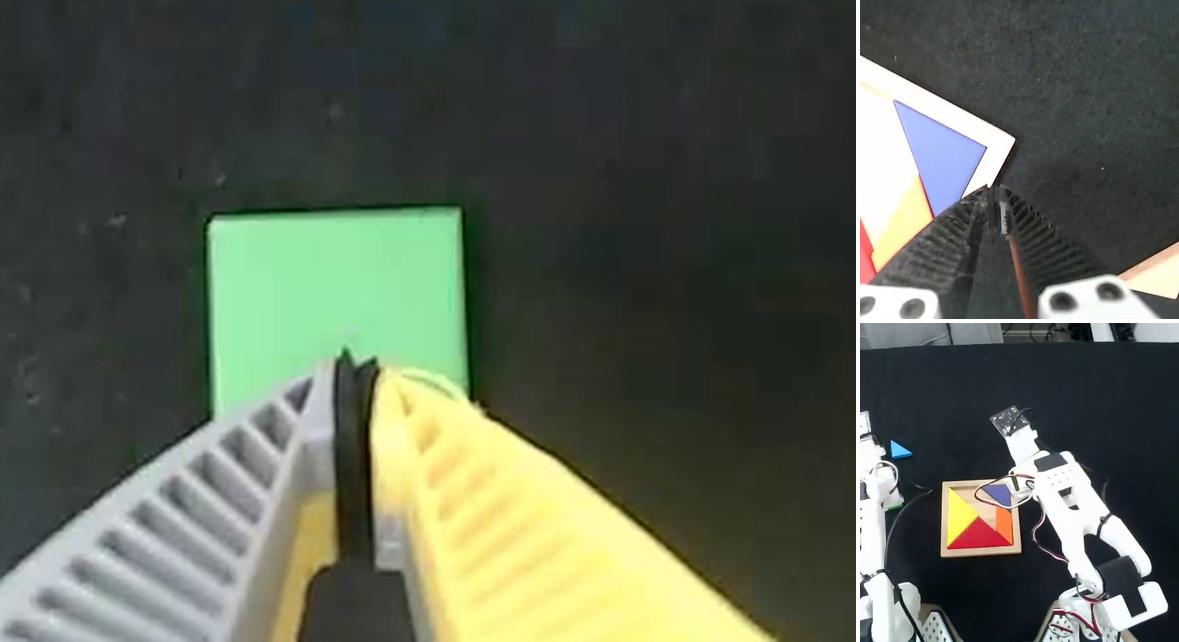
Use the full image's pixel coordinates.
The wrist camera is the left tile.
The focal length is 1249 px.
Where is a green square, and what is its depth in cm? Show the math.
Pixel: (337, 290)
Endpoints: (207, 315), (463, 306)
Span in pixels = √((463 - 207)² + (315 - 306)²) = 256 px
Actual span ≈ 3.5 cm
Depth = focal length × actual span / span in pixels = 1249 × 3.5 / 256 = 17.1 cm
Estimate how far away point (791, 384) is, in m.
0.181
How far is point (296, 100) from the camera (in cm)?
18.3
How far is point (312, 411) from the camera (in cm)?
12.3
